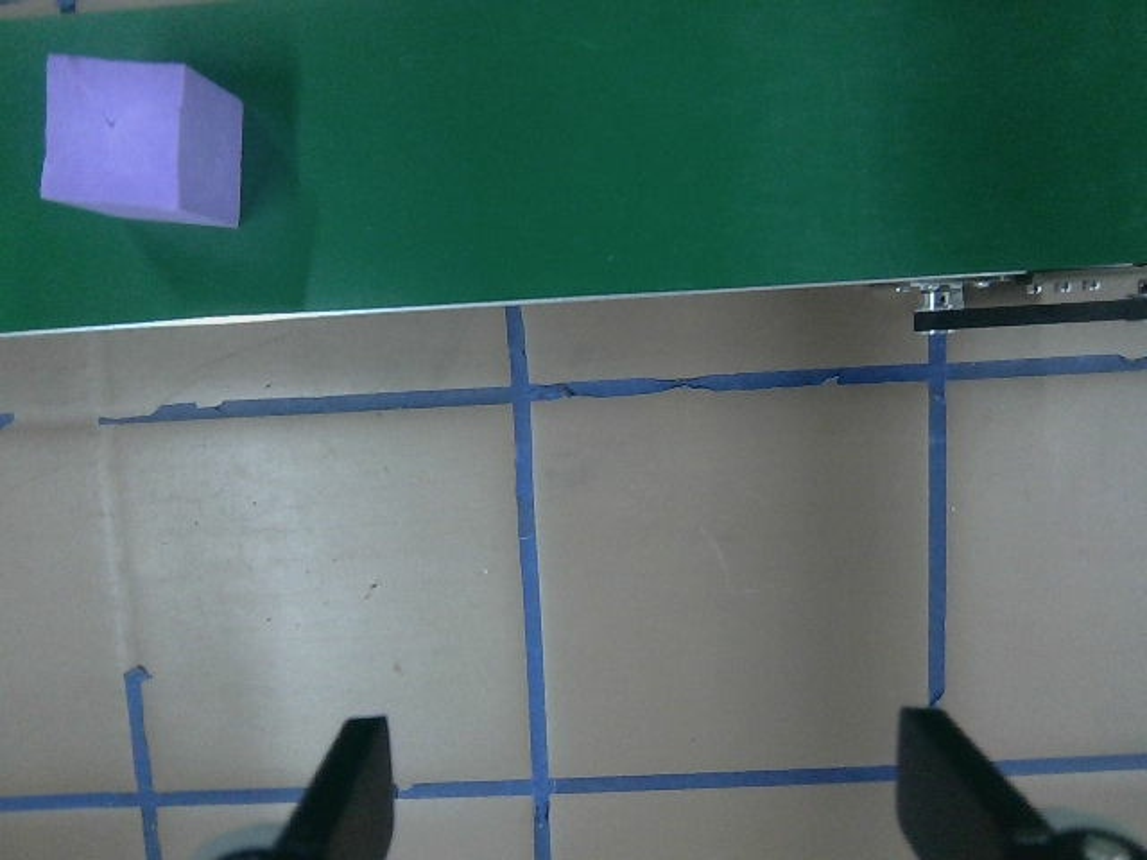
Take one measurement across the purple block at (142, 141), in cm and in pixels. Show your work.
Actual size ≈ 6.6 cm
Opposite edges: (137, 216), (148, 63)
Apparent size = √((148 - 137)² + (216 - 63)²) = 153 px
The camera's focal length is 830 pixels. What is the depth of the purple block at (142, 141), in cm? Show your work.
Depth = focal length × actual size / apparent size = 830 × 6.6 / 153 = 35.8 cm
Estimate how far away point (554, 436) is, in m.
0.49
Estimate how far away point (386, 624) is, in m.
0.51
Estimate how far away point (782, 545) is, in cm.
49.3
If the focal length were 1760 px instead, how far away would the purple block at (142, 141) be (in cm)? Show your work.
Depth = focal length × actual size / apparent size = 1760 × 6.6 / 153 = 75.9 cm
